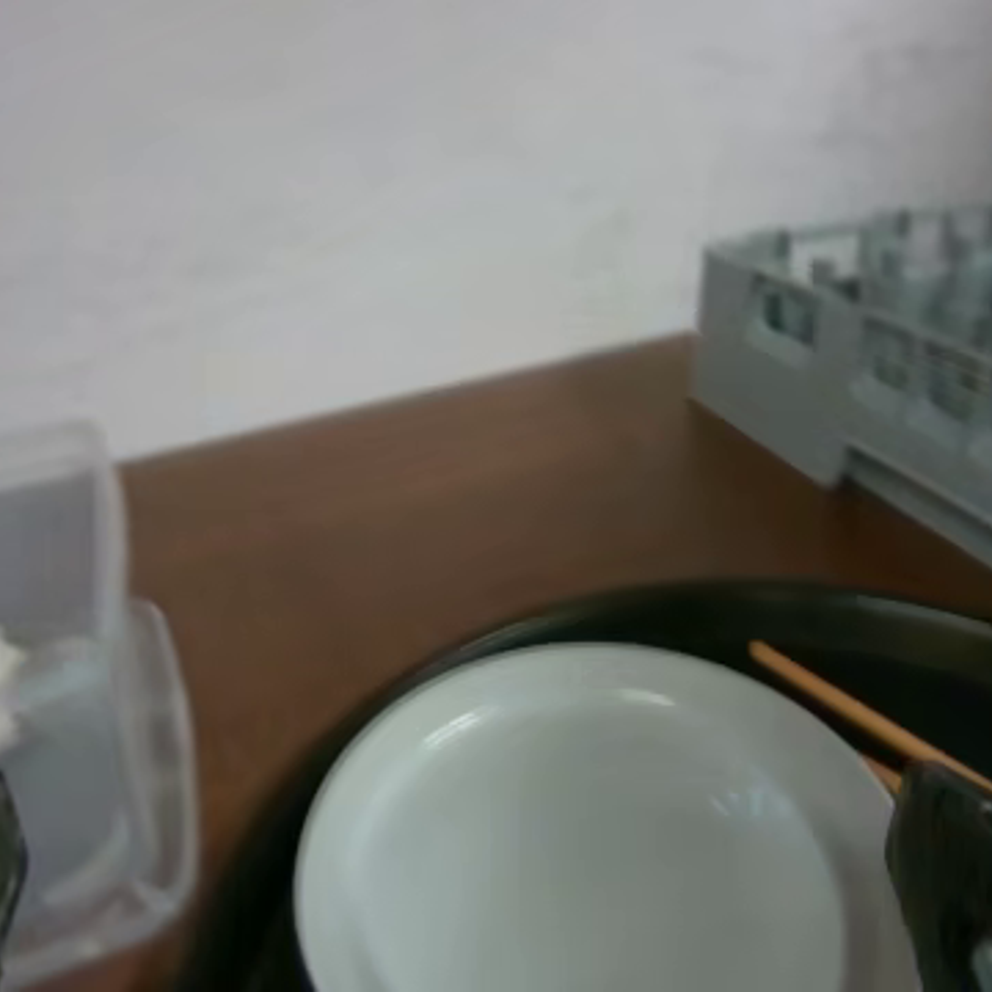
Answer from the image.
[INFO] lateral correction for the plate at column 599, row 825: Right.
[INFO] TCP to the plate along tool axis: 15 cm.
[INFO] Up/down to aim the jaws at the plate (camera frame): Down.
